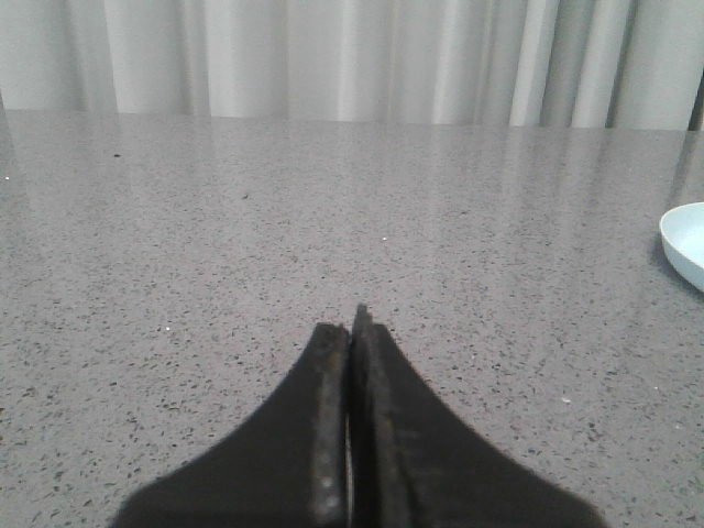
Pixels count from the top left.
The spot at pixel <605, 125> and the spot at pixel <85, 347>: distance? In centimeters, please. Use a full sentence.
Between the spot at pixel <605, 125> and the spot at pixel <85, 347>, the distance is 72.6 cm.
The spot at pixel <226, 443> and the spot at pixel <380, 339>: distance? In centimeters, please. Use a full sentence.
Between the spot at pixel <226, 443> and the spot at pixel <380, 339>, the distance is 4.5 cm.
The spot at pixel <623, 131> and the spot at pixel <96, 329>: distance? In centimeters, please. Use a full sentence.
Between the spot at pixel <623, 131> and the spot at pixel <96, 329>, the distance is 68.2 cm.
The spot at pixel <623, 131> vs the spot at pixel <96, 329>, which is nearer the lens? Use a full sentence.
Weighing the spot at pixel <623, 131> against the spot at pixel <96, 329> for camera distance, the nearer is the spot at pixel <96, 329>.
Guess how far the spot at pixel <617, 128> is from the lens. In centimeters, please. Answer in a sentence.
The distance from the camera to the spot at pixel <617, 128> comes out to 73.5 cm.
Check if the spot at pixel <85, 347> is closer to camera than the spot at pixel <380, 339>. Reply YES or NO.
NO
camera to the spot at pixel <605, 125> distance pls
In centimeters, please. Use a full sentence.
The camera is separated from the spot at pixel <605, 125> by 76.0 cm.
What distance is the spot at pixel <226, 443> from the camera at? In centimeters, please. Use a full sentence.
Looking through the camera, the spot at pixel <226, 443> is about 7.1 cm away.
